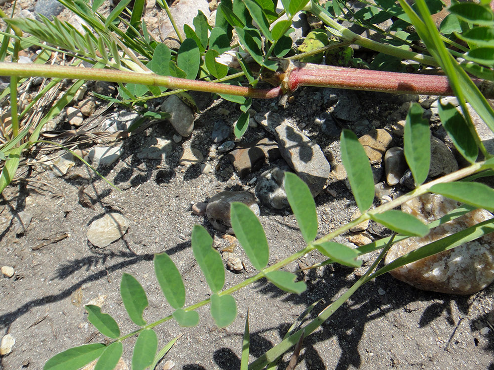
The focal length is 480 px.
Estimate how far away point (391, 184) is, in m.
0.185
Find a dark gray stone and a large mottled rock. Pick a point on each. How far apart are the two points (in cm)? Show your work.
Dark gray stone: at (303, 156), depth ≈ 18.8 cm
Large mottled rock: at (452, 261), depth ≈ 16.0 cm
Difference across the image ≈ 6.0 cm
Depth difference = 18.8 - 16.0 = 2.8 cm
Total distance = √(difference across the image² + depth difference²) = √(6.0² + 2.8²) = 6.6 cm
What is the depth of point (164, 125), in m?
0.214
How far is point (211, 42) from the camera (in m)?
0.171
